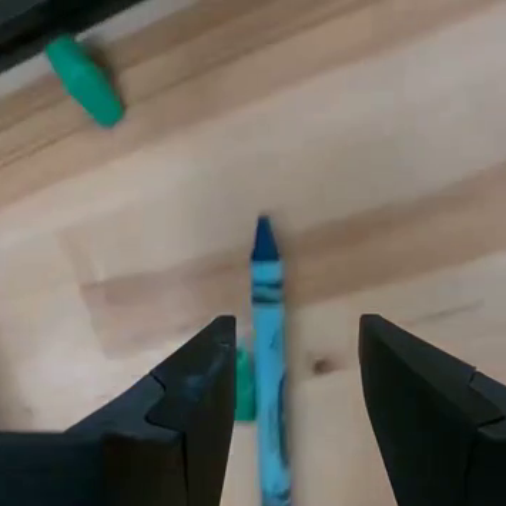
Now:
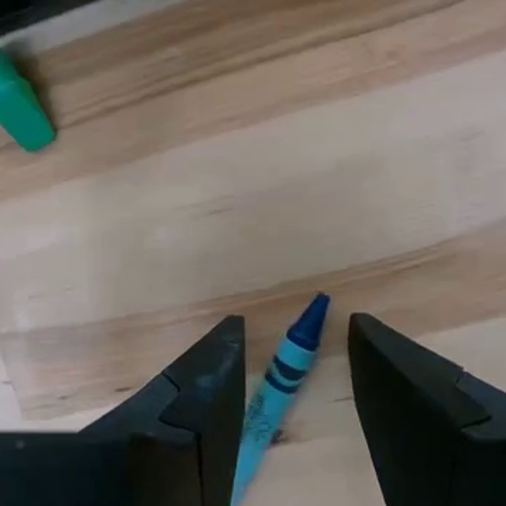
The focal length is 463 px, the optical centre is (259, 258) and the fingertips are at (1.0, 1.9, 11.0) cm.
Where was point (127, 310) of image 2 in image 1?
[186, 256]
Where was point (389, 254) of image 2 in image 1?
[416, 193]
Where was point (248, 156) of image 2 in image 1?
[286, 117]
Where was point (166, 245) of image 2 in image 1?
[217, 200]
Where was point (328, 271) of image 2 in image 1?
[363, 211]
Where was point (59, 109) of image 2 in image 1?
[127, 89]
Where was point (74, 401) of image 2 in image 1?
[148, 339]
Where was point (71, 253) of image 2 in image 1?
[140, 210]
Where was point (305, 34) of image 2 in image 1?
[329, 6]
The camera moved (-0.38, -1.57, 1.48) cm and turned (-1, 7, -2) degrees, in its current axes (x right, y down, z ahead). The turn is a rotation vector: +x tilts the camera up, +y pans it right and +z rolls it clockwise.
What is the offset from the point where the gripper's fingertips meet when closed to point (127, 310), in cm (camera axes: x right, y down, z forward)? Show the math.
Same point in image 1: (186, 256)
Lens distortion: small
Corrected for the turn = (186, 256) rotated by (1, -7, 2) degrees = (127, 244)
Shift in y = 244 - 310 = -66 px
Pixels from centre = 244 - 258 = -14 px
Depth = (focal length * move down - pixels from centre * move ahead) / shift = (463 * (-1.57) - (-14) * 1.48) / (-66) = (-726.91 - (-20.72)) / (-66) = -706.19 / (-66) = 10.7 cm
Right of the camera = (x - centre x) * depth / focal length = (127 - 259) * 10.7 / 463 = -3.1 cm
Down from the camera = (y - centre y) * depth / focal length = (310 - 258) * 10.7 / 463 = 1.2 cm
From the fingertips = (right, down, depth) - fingertips = (-3.1, 1.2, 10.7) - (1.0, 1.9, 11.0) = (-4.1, -0.7, -0.3) cm
Is that point where the fingertips would close? maybe
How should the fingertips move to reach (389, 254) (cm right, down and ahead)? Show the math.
Same point in image 1: (416, 193)
Lens distortion: small
Corrected for the turn = (416, 193) rotated by (1, -7, 2) degrees = (358, 191)
Shift in y = 191 - 254 = -63 px
Pixels from centre = 191 - 258 = -67 px
Depth = (focal length * move down - pixels from centre * move ahead) / shift = (463 * (-1.57) - (-67) * 1.48) / (-63) = (-726.91 - (-99.16)) / (-63) = -627.75 / (-63) = 10.0 cm
Right of the camera = (x - centre x) * depth / focal length = (389 - 259) * 10.0 / 463 = 2.8 cm
Down from the camera = (y - centre y) * depth / focal length = (254 - 258) * 10.0 / 463 = -0.1 cm
From the fingertips = (right, down, depth) - fingertips = (2.8, -0.1, 10.0) - (1.0, 1.9, 11.0) = (1.8, -2.0, -1.0) cm
Is that point where the fingertips would close? no
